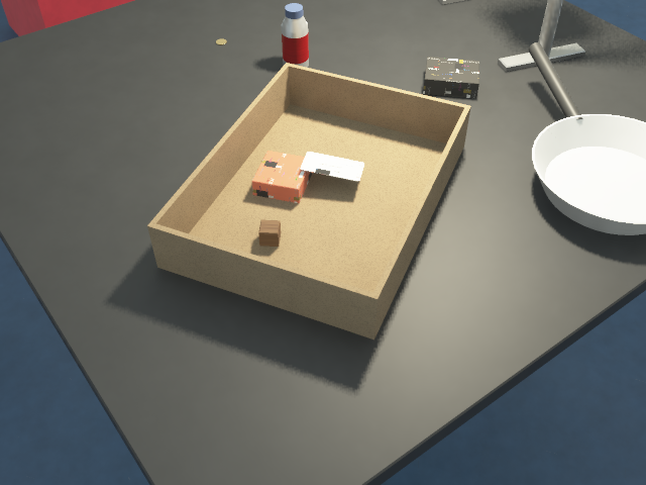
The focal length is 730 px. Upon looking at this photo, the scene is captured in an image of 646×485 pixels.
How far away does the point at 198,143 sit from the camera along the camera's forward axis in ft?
3.701

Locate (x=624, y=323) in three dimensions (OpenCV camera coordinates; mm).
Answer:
(818, 221, 1967)

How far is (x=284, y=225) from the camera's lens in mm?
997

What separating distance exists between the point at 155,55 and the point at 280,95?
301 mm

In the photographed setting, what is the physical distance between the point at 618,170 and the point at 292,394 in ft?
1.990

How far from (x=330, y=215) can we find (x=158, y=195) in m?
0.250

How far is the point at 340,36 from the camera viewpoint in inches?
53.16

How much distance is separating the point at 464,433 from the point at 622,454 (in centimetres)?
36.7

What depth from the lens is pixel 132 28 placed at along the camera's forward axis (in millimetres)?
1372

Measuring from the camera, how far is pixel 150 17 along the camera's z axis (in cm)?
140.1

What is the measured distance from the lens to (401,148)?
1115 mm

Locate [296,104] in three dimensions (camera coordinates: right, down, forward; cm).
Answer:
(-4.4, -22.5, 119.1)

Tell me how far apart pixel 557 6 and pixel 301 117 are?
1.535 ft

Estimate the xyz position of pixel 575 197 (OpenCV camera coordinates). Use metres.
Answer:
(0.360, -0.064, 1.033)

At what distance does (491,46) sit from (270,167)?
53.7 centimetres

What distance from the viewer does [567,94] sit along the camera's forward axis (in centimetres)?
112.6

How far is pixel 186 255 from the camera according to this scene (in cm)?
90.3

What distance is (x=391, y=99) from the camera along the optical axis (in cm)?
110.8
